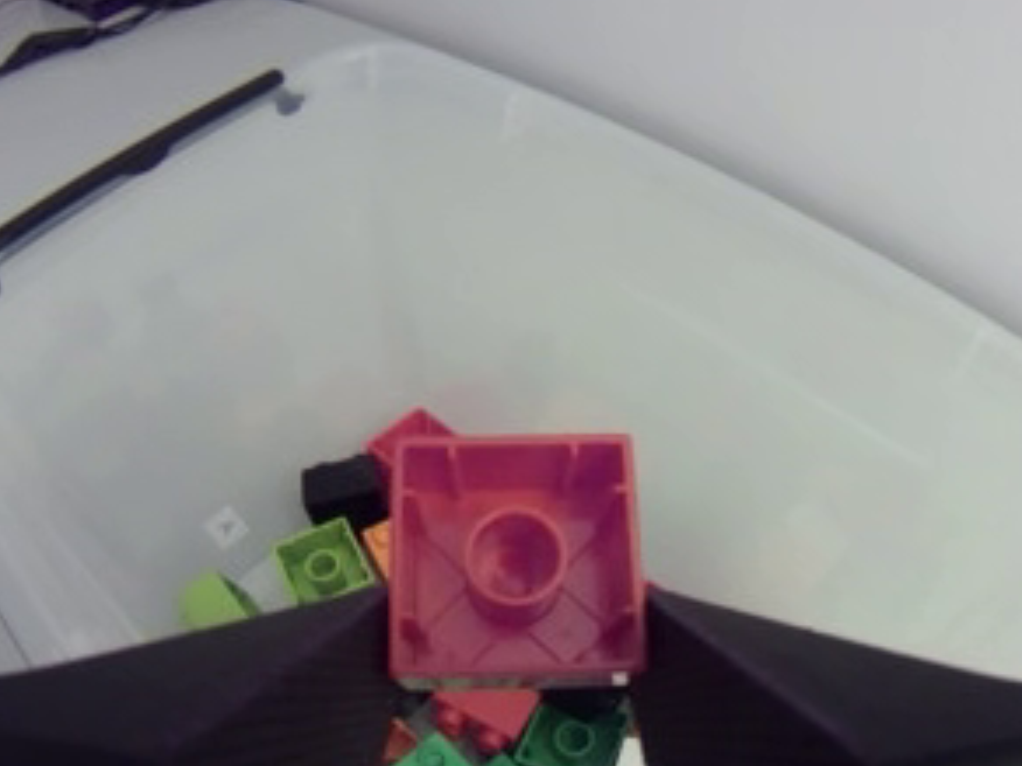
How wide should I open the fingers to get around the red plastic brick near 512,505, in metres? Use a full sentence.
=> Side to side, the width of the red plastic brick near 512,505 is about 0.030 metres.
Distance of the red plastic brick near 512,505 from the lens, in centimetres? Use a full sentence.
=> The red plastic brick near 512,505 lies at roughly 10.4 centimetres from the camera.
